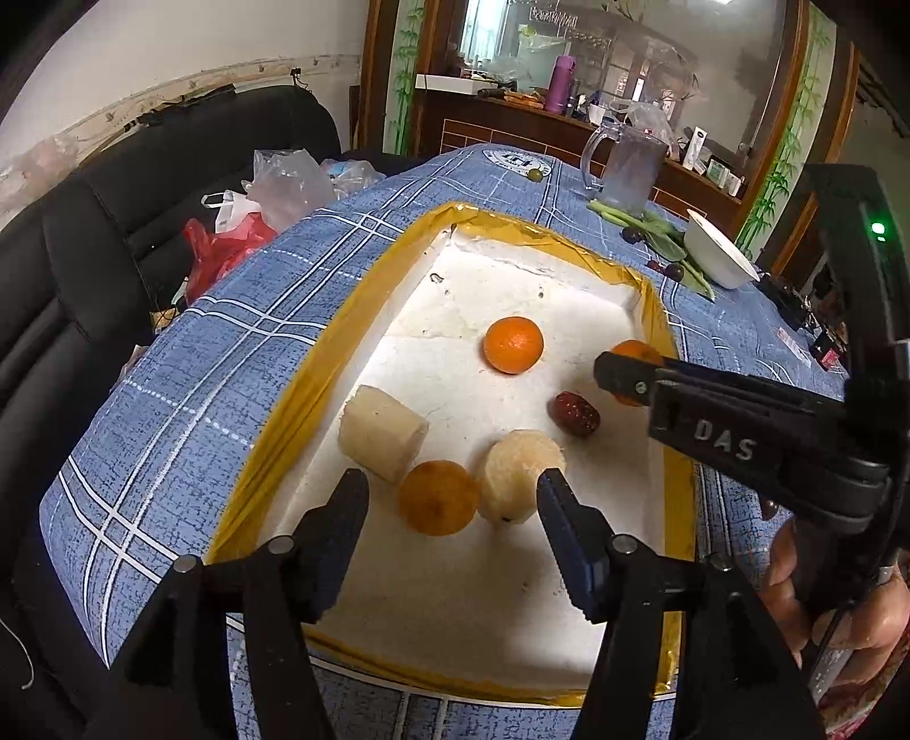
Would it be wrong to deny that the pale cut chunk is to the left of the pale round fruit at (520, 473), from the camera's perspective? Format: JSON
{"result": "yes"}
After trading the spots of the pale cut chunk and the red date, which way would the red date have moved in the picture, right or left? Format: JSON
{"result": "left"}
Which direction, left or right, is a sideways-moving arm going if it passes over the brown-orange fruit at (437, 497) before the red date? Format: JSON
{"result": "right"}
